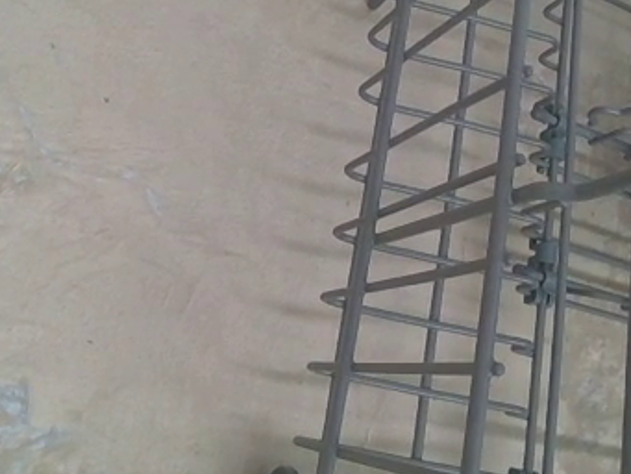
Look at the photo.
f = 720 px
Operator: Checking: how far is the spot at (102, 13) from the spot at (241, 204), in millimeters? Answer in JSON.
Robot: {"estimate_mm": 110}
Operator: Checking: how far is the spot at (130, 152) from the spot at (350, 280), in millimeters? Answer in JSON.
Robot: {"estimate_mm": 120}
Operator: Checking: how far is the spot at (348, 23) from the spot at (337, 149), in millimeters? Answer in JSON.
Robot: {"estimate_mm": 72}
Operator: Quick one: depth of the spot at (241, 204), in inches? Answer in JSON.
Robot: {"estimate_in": 13.4}
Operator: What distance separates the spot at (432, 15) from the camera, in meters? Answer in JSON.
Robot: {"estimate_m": 0.403}
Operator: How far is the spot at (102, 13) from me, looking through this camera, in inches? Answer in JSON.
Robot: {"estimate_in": 13.0}
